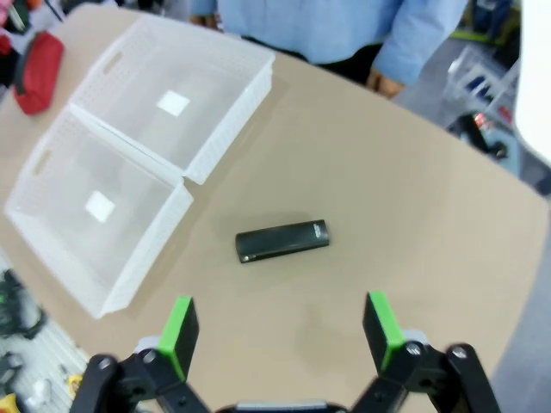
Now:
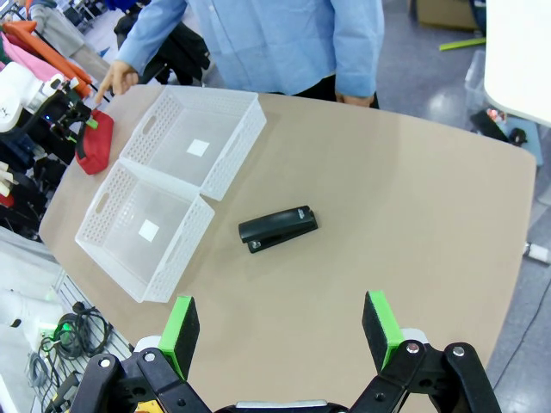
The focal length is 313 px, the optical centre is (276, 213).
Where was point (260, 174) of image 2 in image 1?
[258, 158]
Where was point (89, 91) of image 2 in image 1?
[39, 3]
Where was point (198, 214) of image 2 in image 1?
[176, 204]
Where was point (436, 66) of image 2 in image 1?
hidden
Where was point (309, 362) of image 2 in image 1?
[305, 395]
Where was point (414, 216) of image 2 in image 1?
[435, 249]
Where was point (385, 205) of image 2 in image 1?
[407, 230]
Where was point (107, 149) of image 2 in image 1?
[51, 84]
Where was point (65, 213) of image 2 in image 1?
out of view
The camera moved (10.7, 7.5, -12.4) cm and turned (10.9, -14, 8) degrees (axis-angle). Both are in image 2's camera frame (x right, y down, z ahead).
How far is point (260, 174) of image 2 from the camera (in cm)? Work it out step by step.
Same point in image 1: (258, 158)
Lens distortion: small
Without the rotation = (258, 158) rotated by (-10.9, 14, -8) degrees = (332, 216)
Parallax in x = 332 - 260 = 72 px
Pixels from centre = 332 - 276 = 56 px
Depth = (focal length * move right - pixels from centre * move ahead) / parallax = (313 * 10.7 - 56 * (-12.4)) / 72 = (3349.1 - (-694.4)) / 72 = 4043.5 / 72 = 56.2 cm
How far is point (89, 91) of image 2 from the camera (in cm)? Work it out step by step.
Same point in image 1: (39, 3)
Lens distortion: too large to triangulate
Depth: about 163.6 cm
